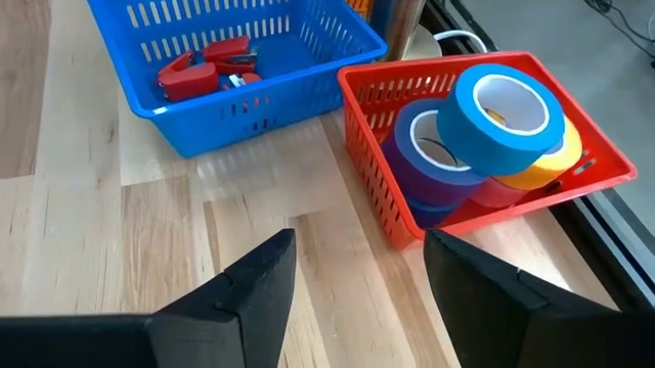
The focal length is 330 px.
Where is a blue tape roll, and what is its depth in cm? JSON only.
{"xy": [496, 91], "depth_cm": 18.9}
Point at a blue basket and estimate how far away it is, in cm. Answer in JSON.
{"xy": [312, 37], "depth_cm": 27.2}
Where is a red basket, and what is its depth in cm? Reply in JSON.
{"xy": [383, 86], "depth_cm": 21.5}
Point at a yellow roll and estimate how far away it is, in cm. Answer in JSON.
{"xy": [558, 162], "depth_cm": 19.2}
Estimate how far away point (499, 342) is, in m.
0.067
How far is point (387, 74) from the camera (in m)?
0.208
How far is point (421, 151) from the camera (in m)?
0.180
